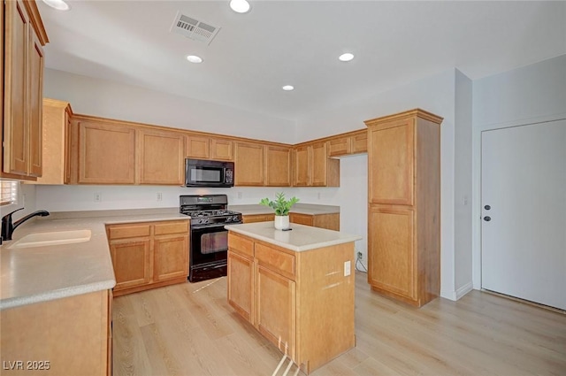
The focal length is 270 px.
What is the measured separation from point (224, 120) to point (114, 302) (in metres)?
3.16

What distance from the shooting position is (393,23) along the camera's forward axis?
2.34 m

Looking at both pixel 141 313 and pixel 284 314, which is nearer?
pixel 284 314

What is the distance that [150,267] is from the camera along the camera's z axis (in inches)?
134

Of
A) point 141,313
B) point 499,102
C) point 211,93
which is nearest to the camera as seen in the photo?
point 141,313

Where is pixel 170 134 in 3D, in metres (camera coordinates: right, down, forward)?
(-1.63, -0.77, 3.85)

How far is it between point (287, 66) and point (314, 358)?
2.97m

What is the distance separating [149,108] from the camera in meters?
4.01

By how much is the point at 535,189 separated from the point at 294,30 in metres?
3.22

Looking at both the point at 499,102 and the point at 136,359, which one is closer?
the point at 136,359

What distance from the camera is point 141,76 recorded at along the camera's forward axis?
11.5 ft

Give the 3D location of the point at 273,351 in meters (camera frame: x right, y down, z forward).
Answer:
(-0.07, 1.32, 2.16)

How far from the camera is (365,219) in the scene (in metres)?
4.26

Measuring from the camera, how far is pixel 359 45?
2693 mm

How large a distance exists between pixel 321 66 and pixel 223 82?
138 centimetres

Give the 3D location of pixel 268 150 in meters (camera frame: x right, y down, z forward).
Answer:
(-0.27, -0.69, 4.95)

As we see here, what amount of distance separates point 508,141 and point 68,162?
5.23m

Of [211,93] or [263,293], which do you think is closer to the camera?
[263,293]

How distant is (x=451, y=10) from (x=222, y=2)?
72.4 inches

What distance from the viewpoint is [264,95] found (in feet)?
13.9

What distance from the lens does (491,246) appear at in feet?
11.2

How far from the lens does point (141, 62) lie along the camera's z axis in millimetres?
3104

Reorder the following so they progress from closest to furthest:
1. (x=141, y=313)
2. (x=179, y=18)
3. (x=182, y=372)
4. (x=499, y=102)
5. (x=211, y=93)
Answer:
(x=182, y=372)
(x=179, y=18)
(x=141, y=313)
(x=499, y=102)
(x=211, y=93)
